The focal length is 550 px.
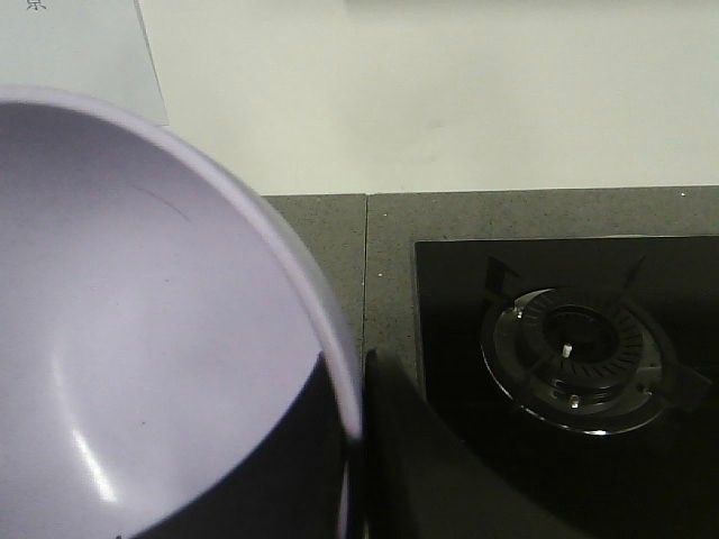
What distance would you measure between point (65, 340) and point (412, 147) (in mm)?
582

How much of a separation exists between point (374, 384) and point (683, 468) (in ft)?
1.48

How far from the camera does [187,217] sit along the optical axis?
140mm

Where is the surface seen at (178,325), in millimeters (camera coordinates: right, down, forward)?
(-52, 20, 157)

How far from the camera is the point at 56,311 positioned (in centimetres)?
16.0

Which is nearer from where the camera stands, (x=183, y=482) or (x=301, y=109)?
(x=183, y=482)

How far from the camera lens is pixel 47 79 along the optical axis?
64.1 cm

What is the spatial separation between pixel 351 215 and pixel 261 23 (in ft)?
0.81

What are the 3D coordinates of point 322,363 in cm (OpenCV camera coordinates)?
(-0.8, 2.1, 10.8)

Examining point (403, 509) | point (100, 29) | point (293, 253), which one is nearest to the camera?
point (403, 509)

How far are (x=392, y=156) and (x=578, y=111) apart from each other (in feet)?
0.74

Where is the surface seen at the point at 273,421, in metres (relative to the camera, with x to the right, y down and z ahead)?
(-0.024, 0.045, 0.147)

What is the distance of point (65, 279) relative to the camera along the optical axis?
157mm

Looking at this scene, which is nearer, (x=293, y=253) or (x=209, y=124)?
(x=293, y=253)

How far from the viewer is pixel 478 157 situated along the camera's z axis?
0.71 meters

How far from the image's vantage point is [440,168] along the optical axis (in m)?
0.72

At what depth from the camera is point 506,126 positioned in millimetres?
679

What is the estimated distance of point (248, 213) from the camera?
0.10 m

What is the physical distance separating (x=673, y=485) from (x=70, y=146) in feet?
1.57

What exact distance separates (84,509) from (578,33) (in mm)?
619

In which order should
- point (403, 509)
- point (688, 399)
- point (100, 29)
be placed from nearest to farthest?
point (403, 509), point (688, 399), point (100, 29)

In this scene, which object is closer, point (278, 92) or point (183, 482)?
point (183, 482)

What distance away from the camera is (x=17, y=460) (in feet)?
0.51
